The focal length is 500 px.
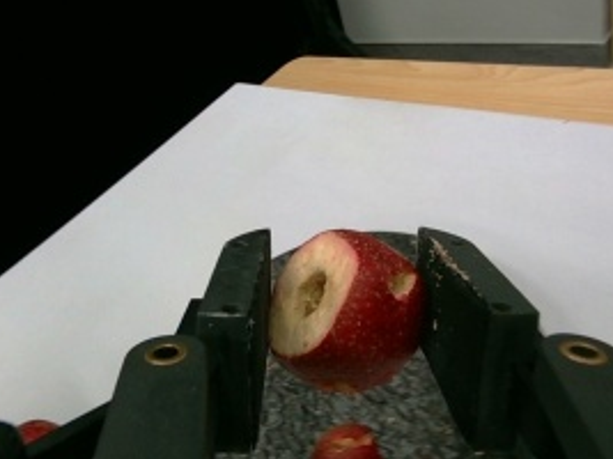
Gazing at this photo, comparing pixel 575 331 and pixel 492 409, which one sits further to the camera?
pixel 575 331

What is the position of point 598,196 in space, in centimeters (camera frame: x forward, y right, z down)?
(29.0, 17.0, -1.9)

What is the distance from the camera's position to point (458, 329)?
0.262 ft

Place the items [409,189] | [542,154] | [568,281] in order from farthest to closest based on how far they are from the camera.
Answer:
[409,189] > [542,154] > [568,281]

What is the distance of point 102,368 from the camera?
0.353 m

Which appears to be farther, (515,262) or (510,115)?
(510,115)

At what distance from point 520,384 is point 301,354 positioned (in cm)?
3.5

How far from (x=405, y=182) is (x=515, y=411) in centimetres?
30.6

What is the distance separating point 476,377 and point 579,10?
54.93 inches

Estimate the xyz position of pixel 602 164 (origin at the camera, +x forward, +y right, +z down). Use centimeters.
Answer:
(30.5, 18.1, -4.0)

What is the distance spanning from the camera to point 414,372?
24.6cm

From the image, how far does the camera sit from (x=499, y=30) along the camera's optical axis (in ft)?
4.408

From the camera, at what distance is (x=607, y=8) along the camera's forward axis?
3.791 ft

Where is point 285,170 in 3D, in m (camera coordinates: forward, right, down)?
(0.439, -0.018, -0.052)

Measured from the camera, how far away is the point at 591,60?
1.242 m

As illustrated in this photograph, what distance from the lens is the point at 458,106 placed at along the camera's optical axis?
431 millimetres

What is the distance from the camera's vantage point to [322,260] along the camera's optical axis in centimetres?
9.1

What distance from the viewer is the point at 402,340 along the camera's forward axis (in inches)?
3.49

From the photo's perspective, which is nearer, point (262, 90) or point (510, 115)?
point (510, 115)

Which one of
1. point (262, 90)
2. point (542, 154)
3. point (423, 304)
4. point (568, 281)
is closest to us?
point (423, 304)

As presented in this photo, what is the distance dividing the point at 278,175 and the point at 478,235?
0.192m

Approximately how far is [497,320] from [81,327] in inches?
15.43

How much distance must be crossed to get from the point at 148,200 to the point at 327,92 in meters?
0.219
